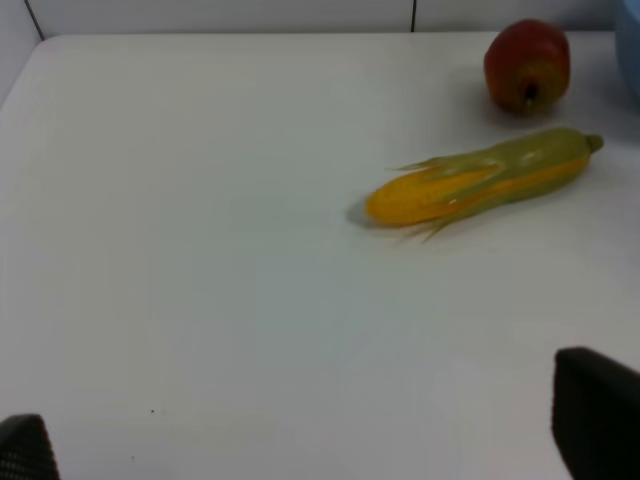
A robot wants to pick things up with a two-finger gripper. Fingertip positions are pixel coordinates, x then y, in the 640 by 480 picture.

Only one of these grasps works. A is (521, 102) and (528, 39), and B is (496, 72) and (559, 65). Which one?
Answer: A

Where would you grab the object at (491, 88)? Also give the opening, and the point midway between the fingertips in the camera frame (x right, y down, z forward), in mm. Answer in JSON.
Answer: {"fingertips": [[470, 59], [583, 79]], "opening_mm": 89, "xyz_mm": [161, -140, 492]}

